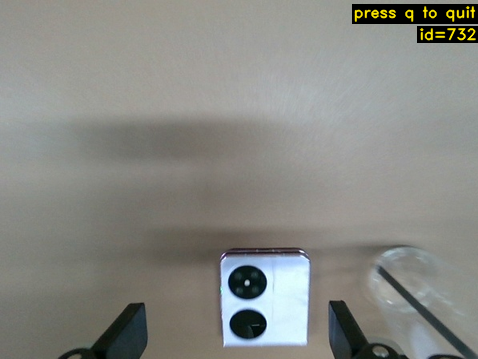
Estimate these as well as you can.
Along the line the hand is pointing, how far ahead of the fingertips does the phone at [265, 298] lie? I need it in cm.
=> 8.9 cm
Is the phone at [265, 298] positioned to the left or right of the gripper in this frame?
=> right
